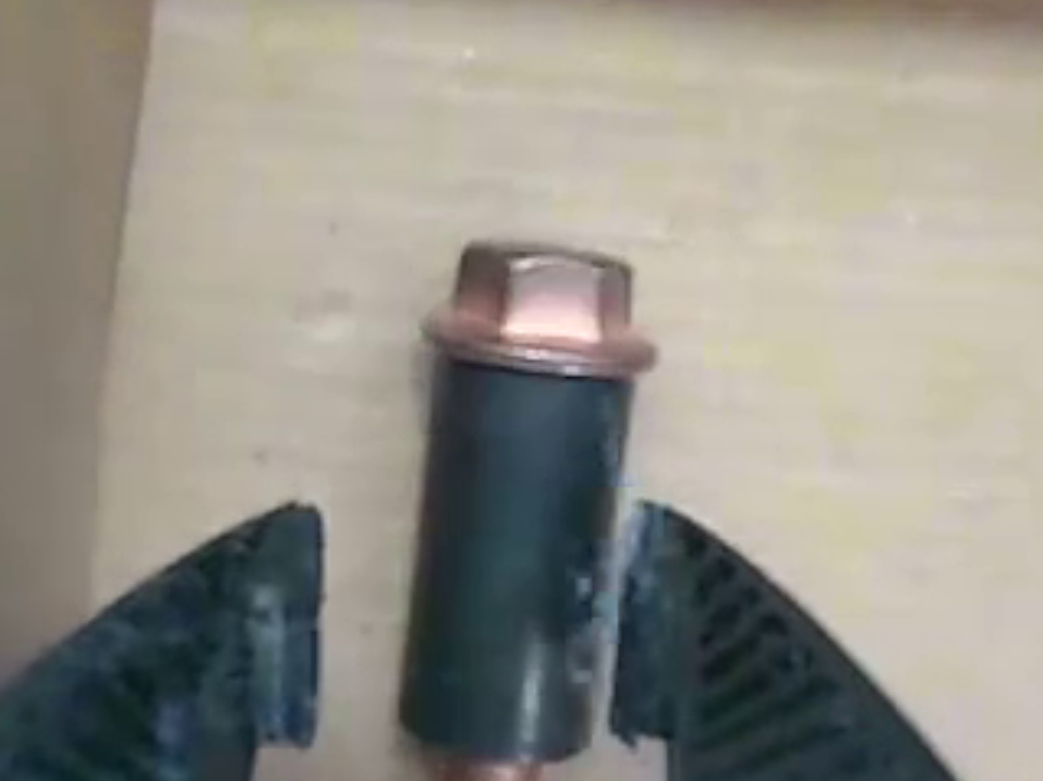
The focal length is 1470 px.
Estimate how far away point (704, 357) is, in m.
0.14
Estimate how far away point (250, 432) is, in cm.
14.1
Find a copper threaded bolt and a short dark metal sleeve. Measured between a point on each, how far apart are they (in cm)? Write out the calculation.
Copper threaded bolt: at (544, 351), depth ≈ 12.3 cm
Short dark metal sleeve: at (521, 465), depth ≈ 12.5 cm
Gap in the image plane ≈ 1.0 cm
Depth gap = 12.5 - 12.3 = 0.2 cm
Distance = √(gap in the image plane² + depth gap²) = √(1.0² + 0.2²) = 1.0 cm
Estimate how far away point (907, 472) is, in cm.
14.5
